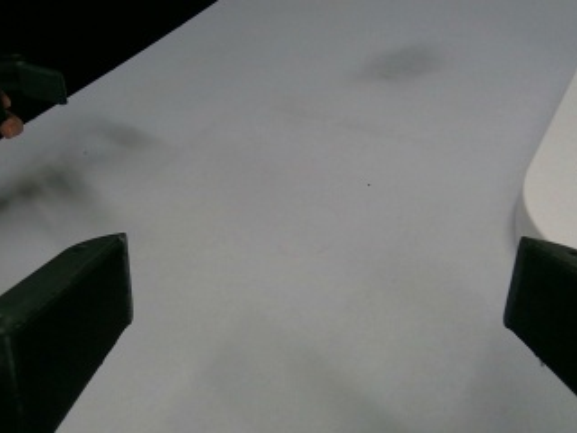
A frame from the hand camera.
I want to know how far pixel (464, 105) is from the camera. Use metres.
About 0.258 metres.
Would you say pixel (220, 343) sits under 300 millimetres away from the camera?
Yes.
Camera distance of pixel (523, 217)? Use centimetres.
About 16.2 centimetres.
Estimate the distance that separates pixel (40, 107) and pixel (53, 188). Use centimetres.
About 28.2 centimetres.
